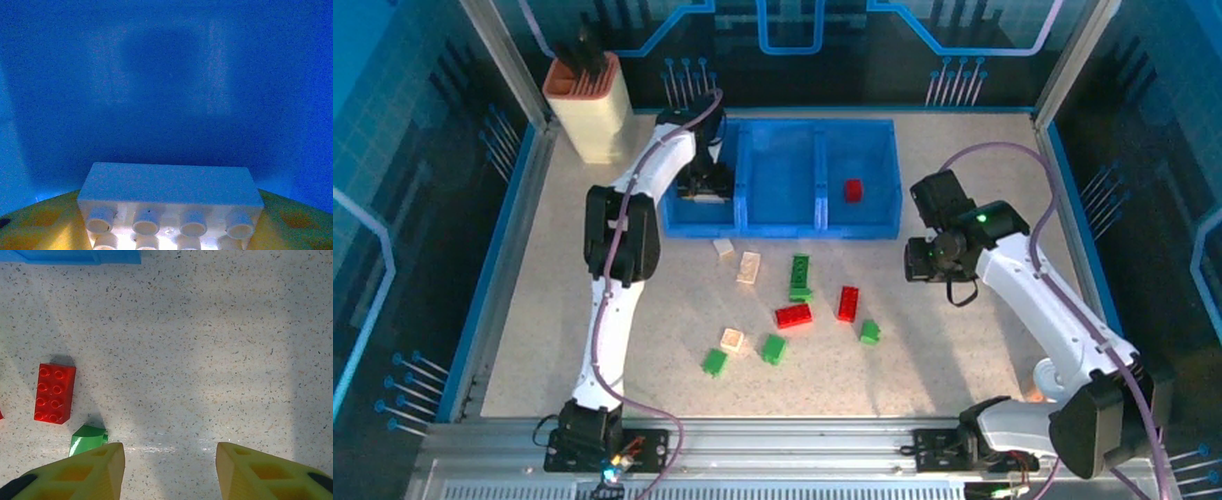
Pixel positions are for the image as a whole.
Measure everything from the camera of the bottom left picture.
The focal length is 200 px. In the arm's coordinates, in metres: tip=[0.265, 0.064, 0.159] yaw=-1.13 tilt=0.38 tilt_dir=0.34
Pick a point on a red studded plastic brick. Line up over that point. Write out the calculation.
Red studded plastic brick: at (55, 393)
Where the gripper would land: (164, 395)
Error right in the image ≈ -0.115 m
Error up in the image ≈ 0.009 m
Image right, in the arm's axes = (cos(yaw), sin(yaw)) = (cos(-1.13), sin(-1.13)) = (0.427, -0.904)
Image up, in the arm's axes = (-sin(yaw), cos(yaw)) = (0.904, 0.427)
Move = error right × image right + error up × image up = -0.115 × (0.427, -0.904) + 0.009 × (0.904, 0.427) = (-0.041, 0.108) m
Target = tip + move = (0.265, 0.064) + (-0.041, 0.108) = (0.224, 0.172) m
Length of the move = √((-0.041)² + 0.108²) = 0.116 m
Lined up already (within 0.02 m)? 0.116 ≥ 0.02, so no
